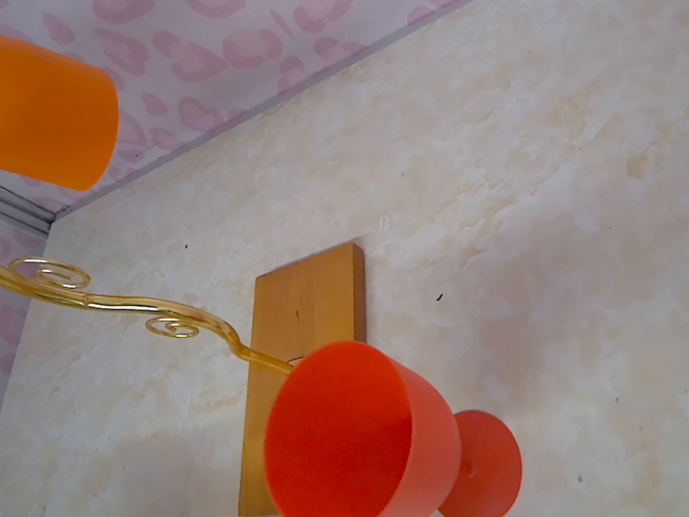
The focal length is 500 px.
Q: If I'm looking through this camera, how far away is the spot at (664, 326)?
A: 0.300 meters.
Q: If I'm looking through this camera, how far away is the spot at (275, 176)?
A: 0.608 meters.
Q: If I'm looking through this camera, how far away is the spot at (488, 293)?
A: 0.386 meters.
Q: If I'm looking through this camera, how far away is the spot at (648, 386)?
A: 0.293 meters.
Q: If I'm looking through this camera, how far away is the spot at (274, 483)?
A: 0.235 meters.
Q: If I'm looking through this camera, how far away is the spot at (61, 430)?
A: 0.668 meters.
